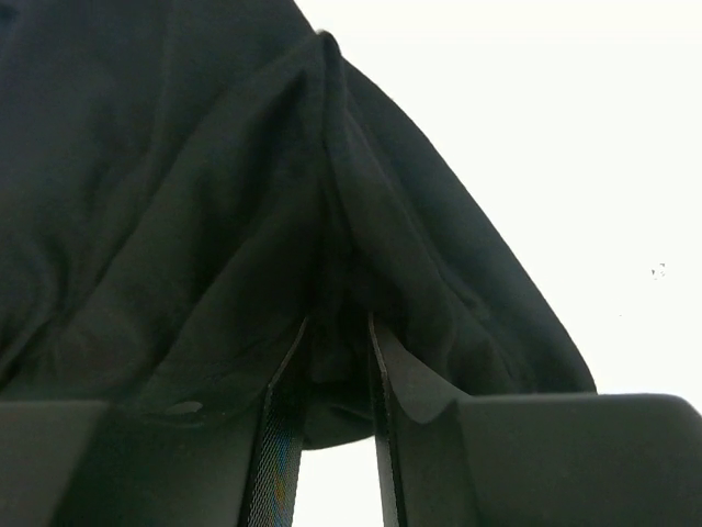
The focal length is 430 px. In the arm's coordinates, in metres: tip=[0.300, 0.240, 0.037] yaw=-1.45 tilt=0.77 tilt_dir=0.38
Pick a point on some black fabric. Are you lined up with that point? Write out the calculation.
Black fabric: pixel (213, 186)
Spot straight below the gripper: (340, 321)
Offset right in the picture ≈ -0.042 m
Offset up in the picture ≈ 0.048 m
Picture right, in the arm's axes = (cos(yaw), sin(yaw)) = (cos(-1.45), sin(-1.45)) = (0.121, -0.993)
Picture up, in the arm's axes = (-sin(yaw), cos(yaw)) = (0.993, 0.121)
Move = offset right × picture right + offset up × picture up = -0.042 × (0.121, -0.993) + 0.048 × (0.993, 0.121) = (0.043, 0.048) m
Goal = tip + move = (0.300, 0.240) + (0.043, 0.048) = (0.343, 0.288) m
Distance to move = √(0.043² + 0.048²) = 0.064 m
Lined up (within 0.02 m)? 0.064 ≥ 0.02, so no
